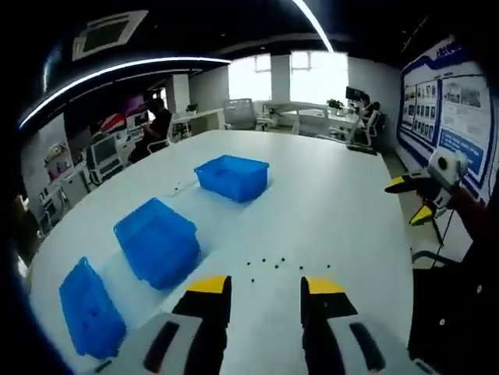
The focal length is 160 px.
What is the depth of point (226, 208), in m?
0.355
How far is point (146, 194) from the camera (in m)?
0.425
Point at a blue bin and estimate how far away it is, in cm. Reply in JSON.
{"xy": [239, 183], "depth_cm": 33.4}
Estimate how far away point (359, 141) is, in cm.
186.3
